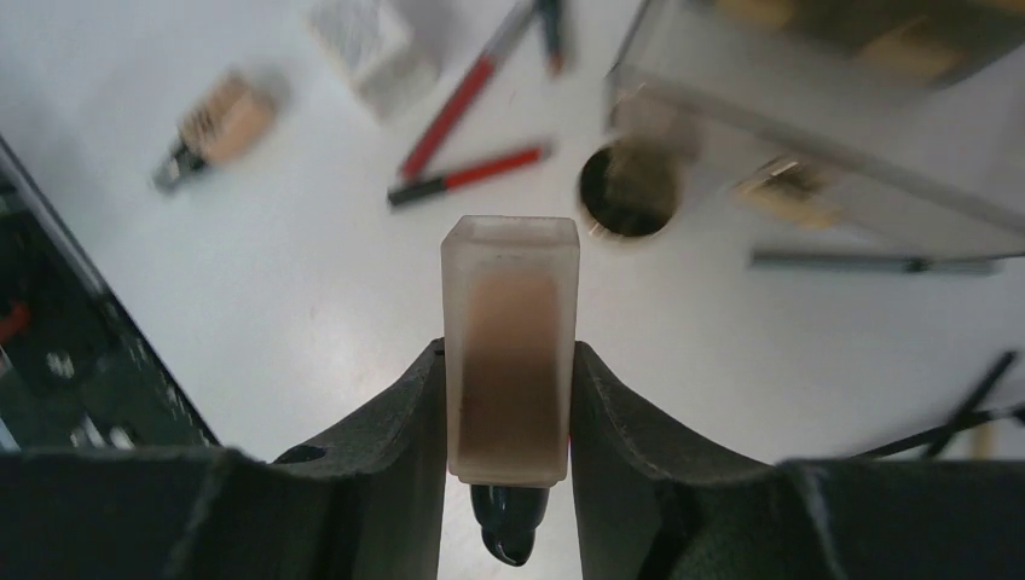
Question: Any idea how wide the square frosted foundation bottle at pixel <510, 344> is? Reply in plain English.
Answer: To grasp the square frosted foundation bottle at pixel <510, 344>, the gripper must open about 3.1 centimetres.

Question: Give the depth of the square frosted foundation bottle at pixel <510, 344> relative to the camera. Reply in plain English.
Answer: The square frosted foundation bottle at pixel <510, 344> lies at roughly 12.2 centimetres from the camera.

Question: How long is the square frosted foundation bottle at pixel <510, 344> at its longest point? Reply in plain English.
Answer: At its longest, the square frosted foundation bottle at pixel <510, 344> measures roughly 6.8 centimetres.

